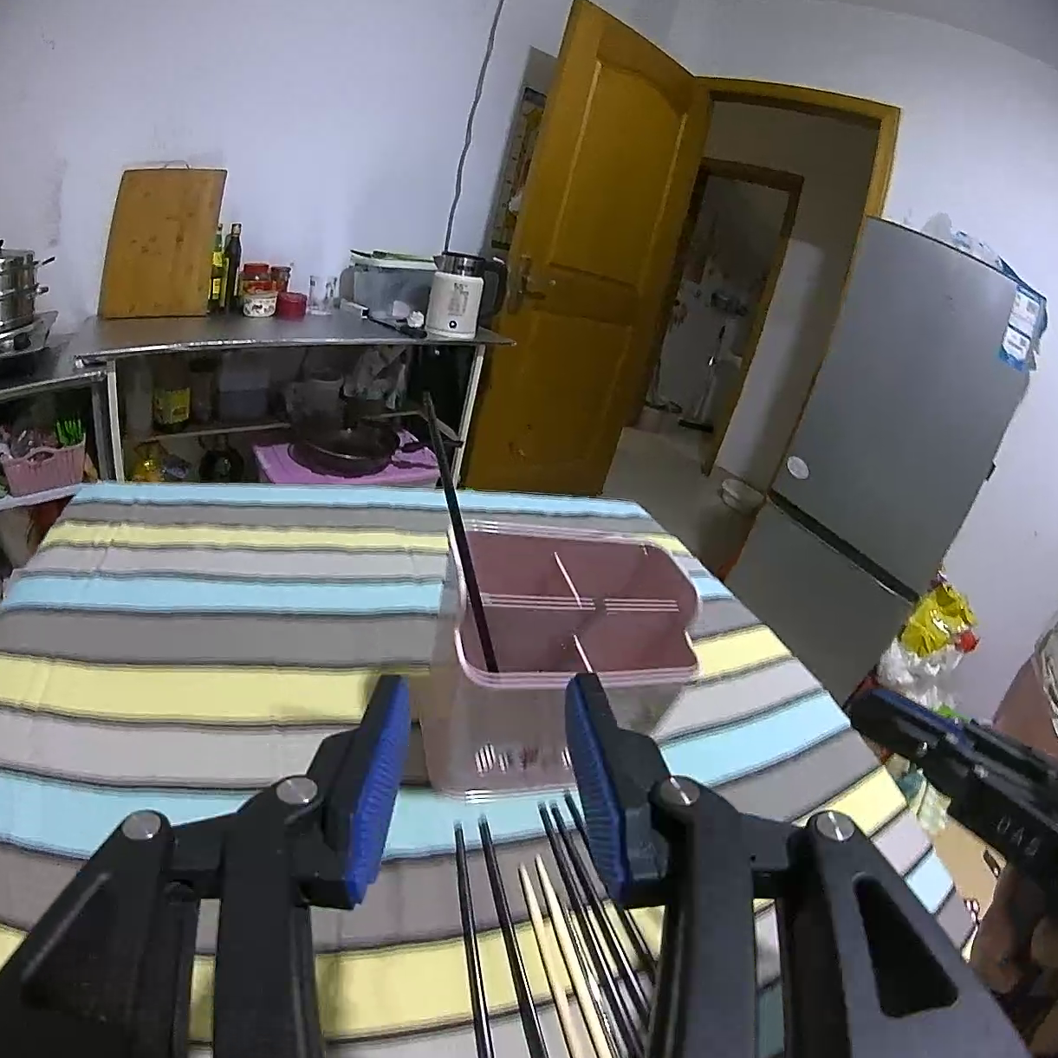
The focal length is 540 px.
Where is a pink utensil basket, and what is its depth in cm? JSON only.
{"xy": [571, 603], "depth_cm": 30.0}
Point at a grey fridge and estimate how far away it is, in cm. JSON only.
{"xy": [918, 392], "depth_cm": 84.1}
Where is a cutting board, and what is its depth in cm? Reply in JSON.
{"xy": [157, 266], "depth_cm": 109.7}
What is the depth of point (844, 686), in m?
1.113
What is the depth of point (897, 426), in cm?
90.2
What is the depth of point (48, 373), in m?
0.793
